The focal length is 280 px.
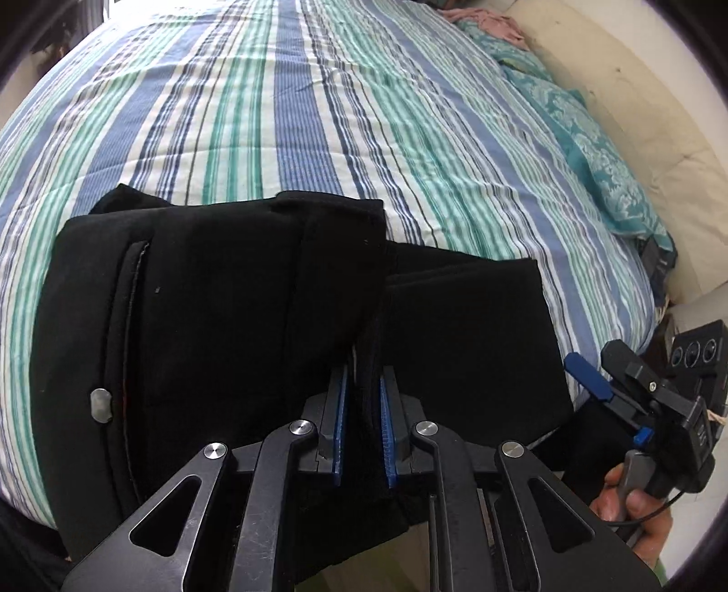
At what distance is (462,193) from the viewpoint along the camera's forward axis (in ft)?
0.954

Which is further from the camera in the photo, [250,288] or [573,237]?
[573,237]

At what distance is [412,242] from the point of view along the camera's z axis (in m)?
0.230

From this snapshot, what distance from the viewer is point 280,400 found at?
0.107 m

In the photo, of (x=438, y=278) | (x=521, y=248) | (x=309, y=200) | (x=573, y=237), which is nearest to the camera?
(x=309, y=200)

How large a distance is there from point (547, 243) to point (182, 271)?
403 mm

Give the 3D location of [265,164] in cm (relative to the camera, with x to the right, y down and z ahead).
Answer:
(-8.3, -12.0, 21.6)

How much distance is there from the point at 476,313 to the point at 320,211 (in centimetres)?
13.7

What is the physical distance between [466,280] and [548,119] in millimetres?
761

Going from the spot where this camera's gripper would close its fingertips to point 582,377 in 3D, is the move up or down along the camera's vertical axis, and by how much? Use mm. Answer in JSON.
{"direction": "down", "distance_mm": 30}

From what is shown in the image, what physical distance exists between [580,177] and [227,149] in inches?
29.07

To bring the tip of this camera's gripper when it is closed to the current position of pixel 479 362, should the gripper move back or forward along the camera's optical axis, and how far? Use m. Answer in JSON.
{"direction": "forward", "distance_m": 0.056}

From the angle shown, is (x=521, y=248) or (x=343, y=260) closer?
(x=343, y=260)

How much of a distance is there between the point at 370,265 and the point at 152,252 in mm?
94

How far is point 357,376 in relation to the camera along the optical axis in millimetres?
119

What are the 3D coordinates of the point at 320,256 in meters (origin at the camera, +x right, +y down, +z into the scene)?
(-0.016, -0.018, 0.112)

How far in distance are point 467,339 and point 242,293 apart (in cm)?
14.9

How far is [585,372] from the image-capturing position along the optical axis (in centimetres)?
17.7

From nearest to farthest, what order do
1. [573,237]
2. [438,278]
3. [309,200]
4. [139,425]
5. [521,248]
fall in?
1. [139,425]
2. [309,200]
3. [438,278]
4. [521,248]
5. [573,237]

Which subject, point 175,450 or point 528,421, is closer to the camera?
point 175,450

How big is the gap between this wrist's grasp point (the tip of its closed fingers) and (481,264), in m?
0.141

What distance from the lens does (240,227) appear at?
0.101 meters

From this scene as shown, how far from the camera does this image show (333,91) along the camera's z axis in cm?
29.6

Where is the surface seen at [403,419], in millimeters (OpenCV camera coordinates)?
(14, 37, 82)

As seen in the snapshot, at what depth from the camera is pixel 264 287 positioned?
4.10 inches

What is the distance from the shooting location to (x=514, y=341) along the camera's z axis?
8.11 inches

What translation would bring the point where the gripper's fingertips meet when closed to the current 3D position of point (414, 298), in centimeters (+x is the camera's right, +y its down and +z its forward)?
(3.4, -3.6, 4.5)
